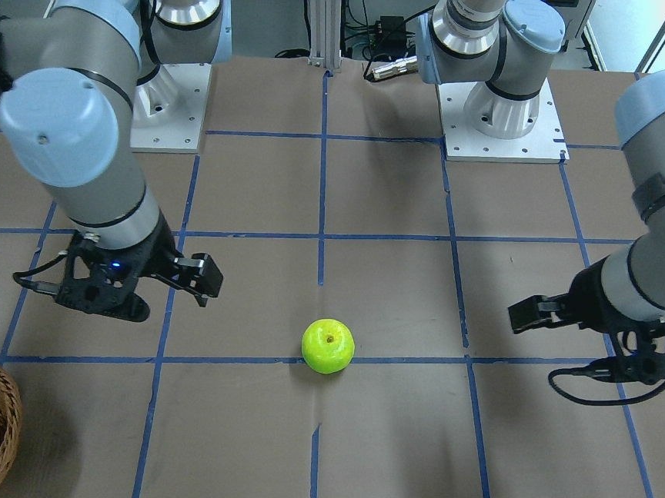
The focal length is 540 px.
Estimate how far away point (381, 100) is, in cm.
114.4
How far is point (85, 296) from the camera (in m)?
0.495
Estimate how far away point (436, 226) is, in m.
0.991
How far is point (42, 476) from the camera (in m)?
0.749
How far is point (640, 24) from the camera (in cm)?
259.6
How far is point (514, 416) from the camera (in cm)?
82.4
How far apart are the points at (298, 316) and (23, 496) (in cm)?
45.8
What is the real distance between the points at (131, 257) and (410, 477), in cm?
49.5
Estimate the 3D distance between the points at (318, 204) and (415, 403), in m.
0.409
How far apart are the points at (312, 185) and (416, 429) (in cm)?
49.7
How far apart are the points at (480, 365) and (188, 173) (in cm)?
65.1
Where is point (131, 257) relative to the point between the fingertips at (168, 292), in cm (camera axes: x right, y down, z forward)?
2.6, -3.7, -16.8
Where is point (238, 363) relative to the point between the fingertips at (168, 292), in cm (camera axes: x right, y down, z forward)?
5.0, 11.6, 16.6
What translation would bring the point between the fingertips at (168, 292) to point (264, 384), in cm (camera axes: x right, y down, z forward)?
9.1, 14.6, 15.6
